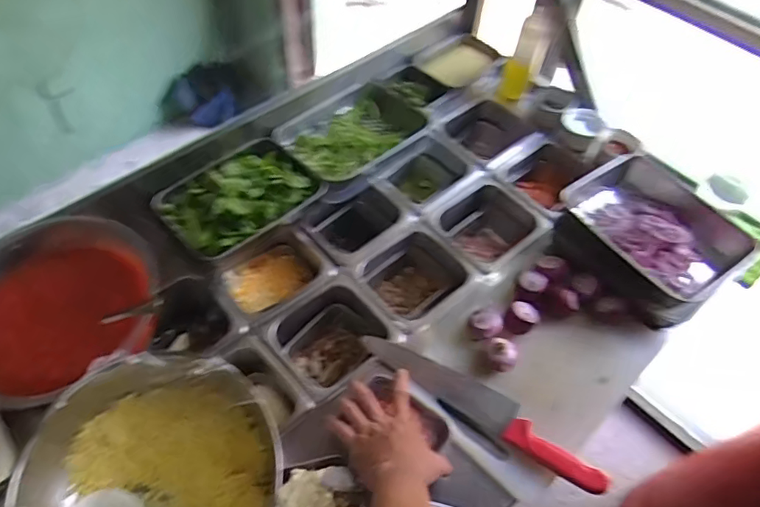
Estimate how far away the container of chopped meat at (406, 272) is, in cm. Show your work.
Opposite edges: (380, 303), (450, 251)
Real span ≈ 15.1 cm
Apparent span = √((450 − 380)² + (303 − 251)²) = 87 px
Focal length ≈ 530 px
Distance from the camera = focal length × real span / apparent span = 530 × 15.1 / 87 = 92.0 cm
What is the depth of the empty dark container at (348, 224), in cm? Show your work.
Opposite edges: (323, 249), (385, 189)
Real span ≈ 16.0 cm
Apparent span = √((385 − 323)² + (249 − 189)²) = 86 px
Distance from the camera = focal length × real span / apparent span = 530 × 16.0 / 86 = 98.6 cm
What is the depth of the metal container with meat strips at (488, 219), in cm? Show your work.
Opposite edges: (454, 250), (519, 197)
Real span ≈ 15.5 cm
Apparent span = √((519 − 454)² + (250 − 197)²) = 84 px
Distance from the camera = focal length × real span / apparent span = 530 × 15.5 / 84 = 97.8 cm
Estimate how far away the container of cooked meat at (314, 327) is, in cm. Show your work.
Opposite edges: (289, 366), (369, 299)
Real span ≈ 16.8 cm
Apparent span = √((369 − 289)² + (366 − 299)²) = 104 px
Distance from the camera = focal length × real span / apparent span = 530 × 16.8 / 104 = 85.6 cm
